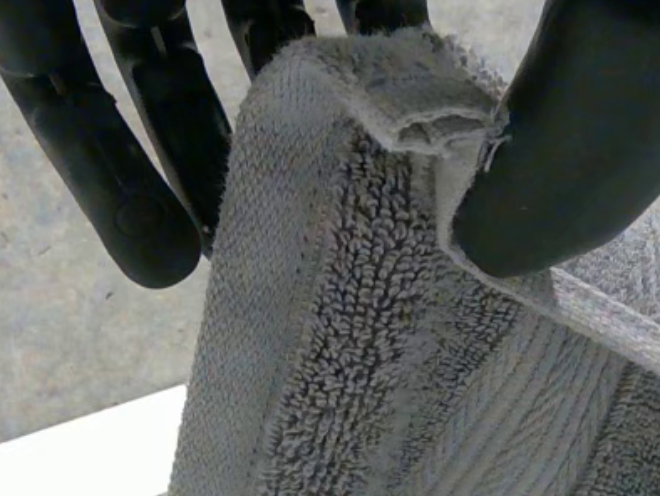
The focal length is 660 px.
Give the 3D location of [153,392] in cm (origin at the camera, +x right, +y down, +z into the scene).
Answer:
(-16.4, 13.5, 60.8)

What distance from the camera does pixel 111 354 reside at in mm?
592

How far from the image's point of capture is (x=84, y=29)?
22.29 inches

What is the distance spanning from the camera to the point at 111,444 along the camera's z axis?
1.673ft

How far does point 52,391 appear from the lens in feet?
1.889

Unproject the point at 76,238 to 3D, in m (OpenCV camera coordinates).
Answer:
(-0.220, -0.008, 0.575)

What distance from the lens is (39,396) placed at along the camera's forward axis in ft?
1.875

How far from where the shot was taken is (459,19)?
2.336 ft

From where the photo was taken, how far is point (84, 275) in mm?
579

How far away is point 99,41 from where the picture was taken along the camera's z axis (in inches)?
22.42

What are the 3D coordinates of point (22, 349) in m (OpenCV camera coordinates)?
(-0.264, 0.087, 0.564)

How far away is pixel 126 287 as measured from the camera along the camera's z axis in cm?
59.4
